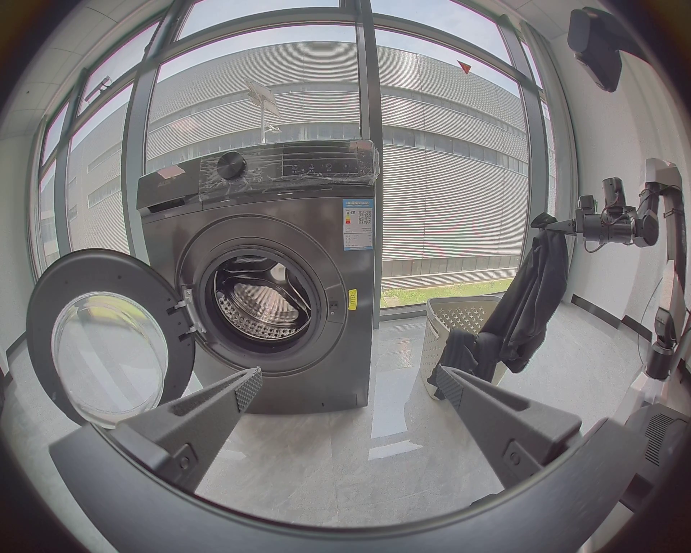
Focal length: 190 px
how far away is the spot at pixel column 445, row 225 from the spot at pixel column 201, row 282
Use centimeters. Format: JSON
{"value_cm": 127.7}
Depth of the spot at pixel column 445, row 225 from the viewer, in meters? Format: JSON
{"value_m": 1.104}
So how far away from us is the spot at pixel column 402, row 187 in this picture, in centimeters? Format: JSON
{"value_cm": 99.2}
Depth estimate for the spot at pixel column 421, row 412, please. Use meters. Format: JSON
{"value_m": 0.581}
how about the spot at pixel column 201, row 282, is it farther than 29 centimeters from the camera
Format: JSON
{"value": true}
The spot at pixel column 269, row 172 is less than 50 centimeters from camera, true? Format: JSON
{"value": true}
